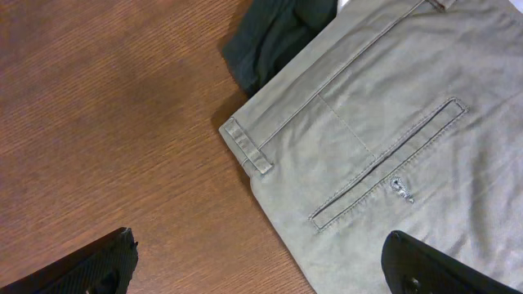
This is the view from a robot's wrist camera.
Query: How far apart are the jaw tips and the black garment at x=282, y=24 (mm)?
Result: 189 millimetres
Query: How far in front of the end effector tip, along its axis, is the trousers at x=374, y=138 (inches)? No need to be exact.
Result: 5 inches
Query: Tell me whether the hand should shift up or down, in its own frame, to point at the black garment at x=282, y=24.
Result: up
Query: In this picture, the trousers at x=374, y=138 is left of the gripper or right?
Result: right
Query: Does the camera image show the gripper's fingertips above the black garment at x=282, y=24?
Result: no
